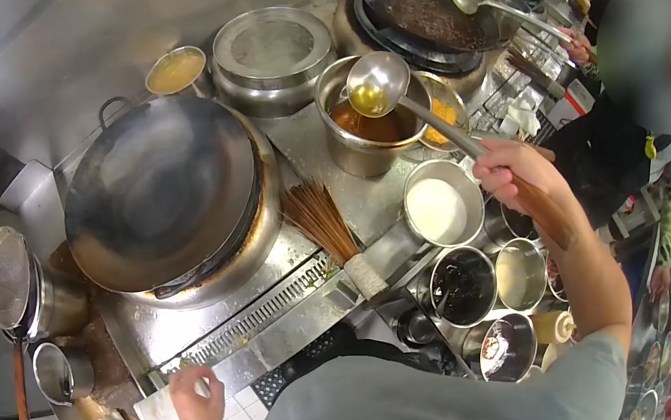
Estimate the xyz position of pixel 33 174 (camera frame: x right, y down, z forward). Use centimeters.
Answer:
(-99.2, -12.5, 63.5)

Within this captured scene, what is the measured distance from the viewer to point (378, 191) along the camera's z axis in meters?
0.716

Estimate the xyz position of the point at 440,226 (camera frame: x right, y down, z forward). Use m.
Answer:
(0.276, 0.042, 0.765)

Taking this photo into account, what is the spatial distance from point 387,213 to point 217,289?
0.417m

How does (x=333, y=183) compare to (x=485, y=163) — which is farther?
(x=333, y=183)

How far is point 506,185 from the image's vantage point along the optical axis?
306mm

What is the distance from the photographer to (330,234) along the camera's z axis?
0.628 meters

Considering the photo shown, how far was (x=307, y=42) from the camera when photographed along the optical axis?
728mm

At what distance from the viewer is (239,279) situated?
639 millimetres

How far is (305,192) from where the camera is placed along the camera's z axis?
26.01 inches

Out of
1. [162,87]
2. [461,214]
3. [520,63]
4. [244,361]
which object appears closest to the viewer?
[244,361]

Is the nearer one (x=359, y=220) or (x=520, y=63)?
(x=359, y=220)

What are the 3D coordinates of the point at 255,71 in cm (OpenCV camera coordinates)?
(-19.0, -35.0, 69.5)

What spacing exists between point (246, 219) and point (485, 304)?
1.775 ft

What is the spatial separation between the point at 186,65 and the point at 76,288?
2.291 ft

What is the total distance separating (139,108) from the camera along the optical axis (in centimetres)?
57.3

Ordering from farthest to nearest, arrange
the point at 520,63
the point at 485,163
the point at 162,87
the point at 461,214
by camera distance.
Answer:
the point at 520,63 → the point at 162,87 → the point at 461,214 → the point at 485,163

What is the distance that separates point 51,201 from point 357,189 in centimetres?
92.7

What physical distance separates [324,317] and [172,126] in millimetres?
534

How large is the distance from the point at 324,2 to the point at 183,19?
0.545 metres

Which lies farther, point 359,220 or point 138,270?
point 359,220

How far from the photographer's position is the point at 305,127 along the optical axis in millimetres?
766

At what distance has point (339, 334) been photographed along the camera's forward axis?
1245 mm
